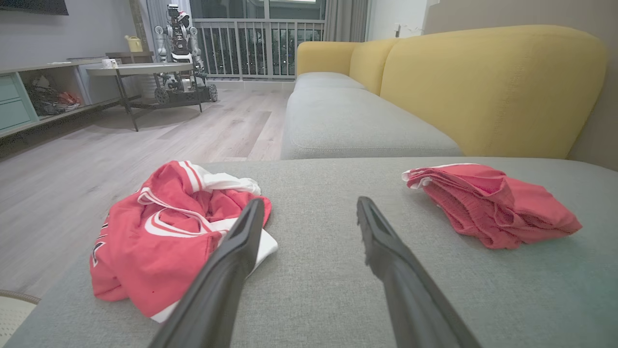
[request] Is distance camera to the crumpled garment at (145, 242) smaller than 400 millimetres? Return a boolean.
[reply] true
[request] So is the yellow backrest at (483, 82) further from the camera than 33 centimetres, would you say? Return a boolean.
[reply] true
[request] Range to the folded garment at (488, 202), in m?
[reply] roughly 0.263 metres
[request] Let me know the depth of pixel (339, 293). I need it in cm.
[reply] roughly 22.7 centimetres
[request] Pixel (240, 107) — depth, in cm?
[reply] roughly 258.6 centimetres
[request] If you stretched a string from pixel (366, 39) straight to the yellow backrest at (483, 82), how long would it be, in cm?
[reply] roughly 292.7 centimetres
